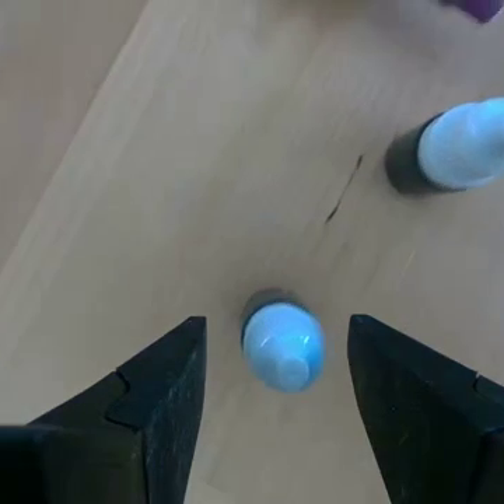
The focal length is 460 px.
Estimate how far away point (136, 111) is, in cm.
12.8
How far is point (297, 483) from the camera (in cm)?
13.3
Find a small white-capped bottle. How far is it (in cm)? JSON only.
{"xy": [282, 345], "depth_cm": 9.5}
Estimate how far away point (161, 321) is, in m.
0.13
